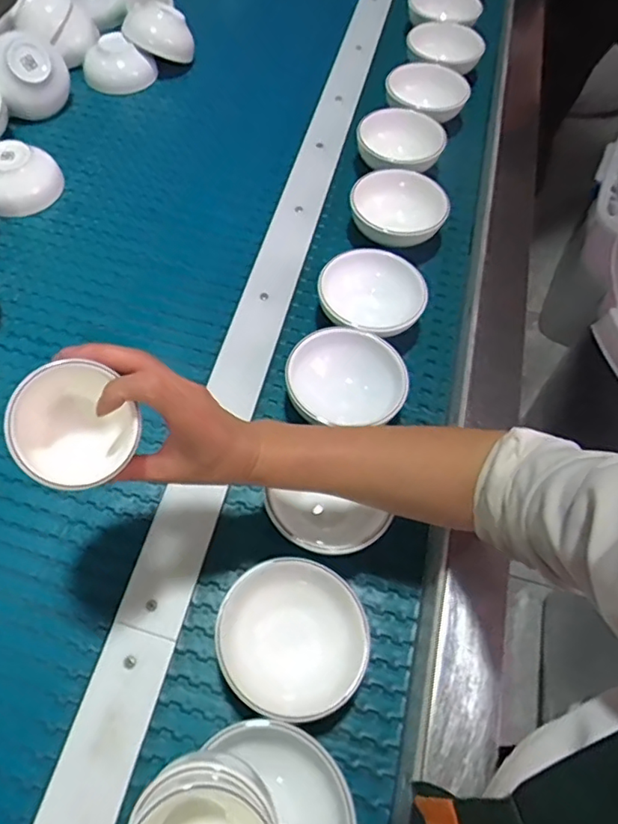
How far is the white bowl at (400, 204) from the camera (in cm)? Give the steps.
Edge pixels: (350, 207), (450, 207)
Physical size ≈ 12.4 cm
Apparent size = 450 − 350 = 100 px
Focal length ≈ 580 px
Distance from the camera = focal length × physical size / apparent size = 580 × 12.4 / 100 = 71.9 cm
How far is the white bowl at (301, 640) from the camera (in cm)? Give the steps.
Edge pixels: (292, 557), (292, 723)
Physical size ≈ 13.5 cm
Apparent size = 723 − 557 = 166 px
Distance from the camera = focal length × physical size / apparent size = 580 × 13.5 / 166 = 47.2 cm
